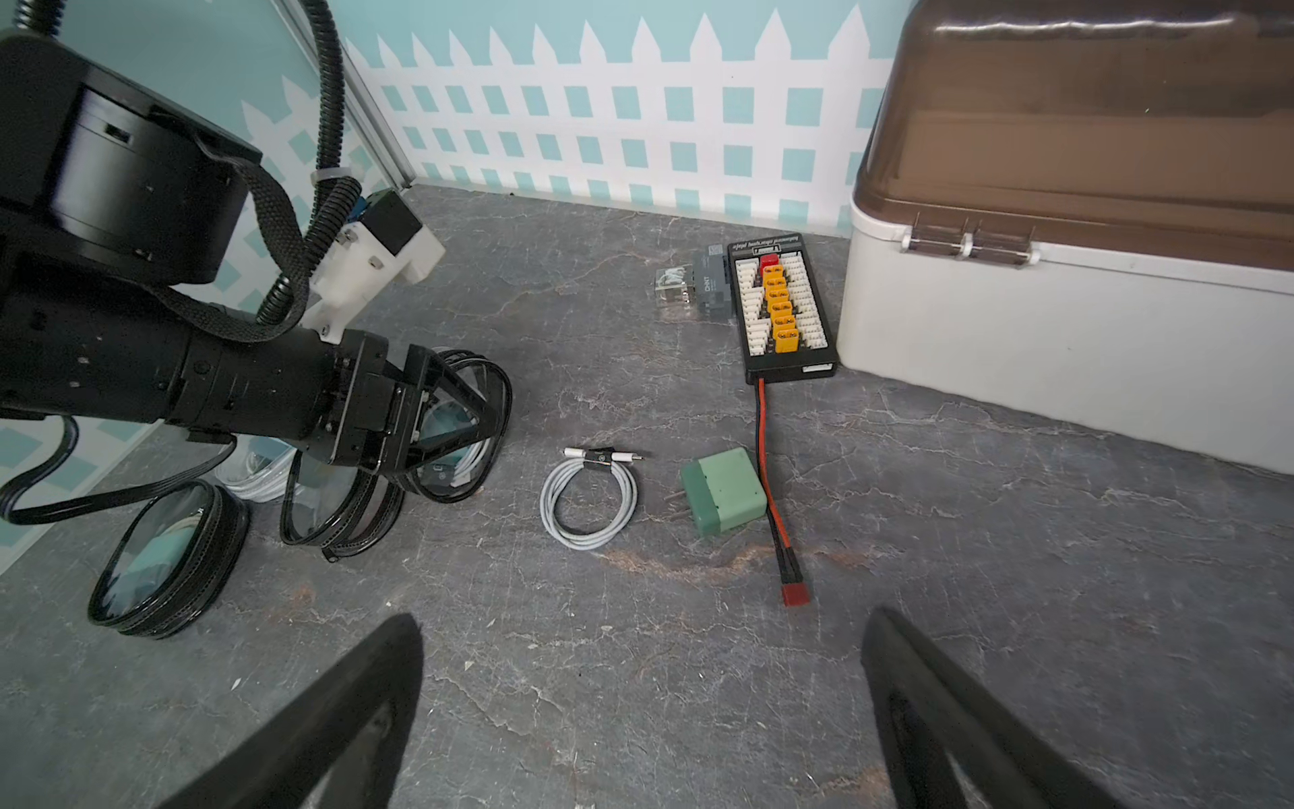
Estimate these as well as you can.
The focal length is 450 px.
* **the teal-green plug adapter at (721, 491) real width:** 1.8 in
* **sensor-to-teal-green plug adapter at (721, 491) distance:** 11.2 in
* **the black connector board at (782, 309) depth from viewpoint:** 14.2 in
